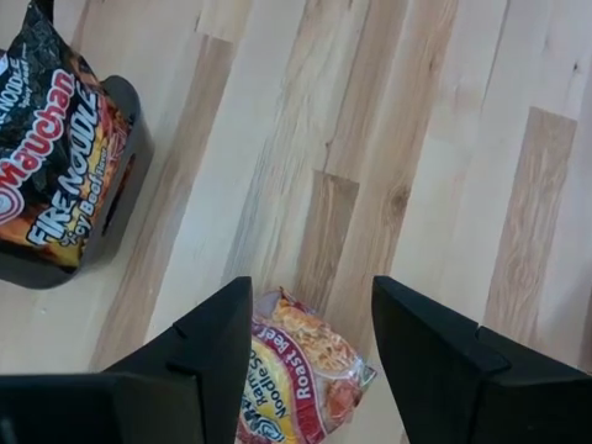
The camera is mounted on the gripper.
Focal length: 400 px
Operator: In the tool frame, where vertically is the packet at column 296, row 378 compared with the gripper's line of pointing, in cm? Reply in plain English.
Robot: Jog 14 cm down.
Operator: Is the gripper going to be short of the packet at column 296, row 378 even after moving 20 cm in the direction it points? (Y/N)
Robot: N
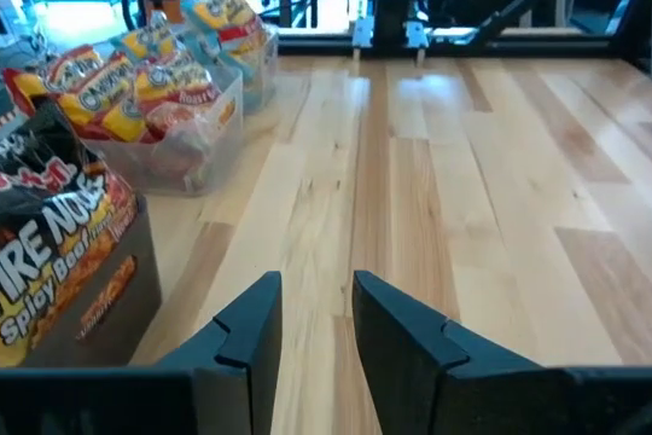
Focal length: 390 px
Operator: In the tool frame, where vertically is the black bin at column 97, row 301 compared with the gripper's line of pointing, in cm? Reply in plain English.
Robot: Jog 5 cm down.
Operator: Is the gripper going to be short of the black bin at column 97, row 301 even after moving 4 cm in the direction it points? (Y/N)
Robot: Y
